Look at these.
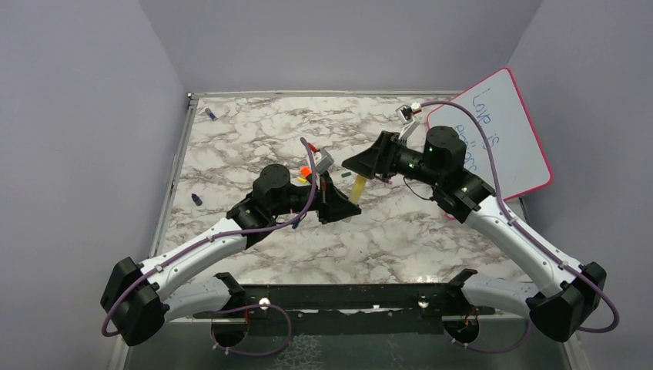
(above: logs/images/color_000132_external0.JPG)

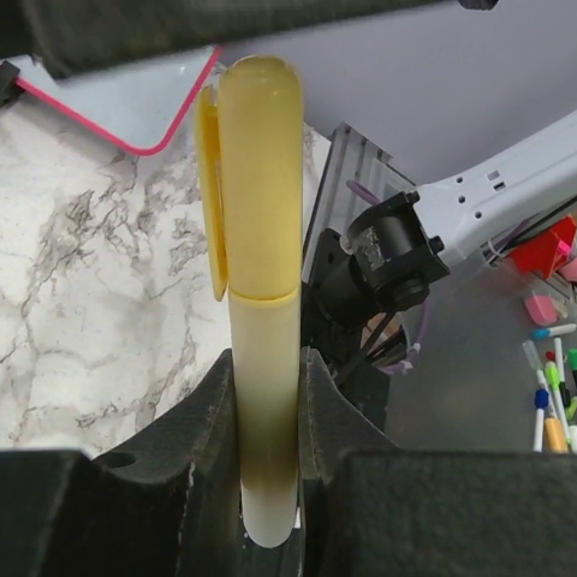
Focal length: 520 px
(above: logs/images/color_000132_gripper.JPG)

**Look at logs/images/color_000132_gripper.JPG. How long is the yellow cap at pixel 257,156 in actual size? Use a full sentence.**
The maximum extent of the yellow cap at pixel 257,156 is roughly 4 cm.

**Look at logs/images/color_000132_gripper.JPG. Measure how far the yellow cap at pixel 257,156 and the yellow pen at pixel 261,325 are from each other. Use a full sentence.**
As the crow flies, the yellow cap at pixel 257,156 to the yellow pen at pixel 261,325 is 3 cm.

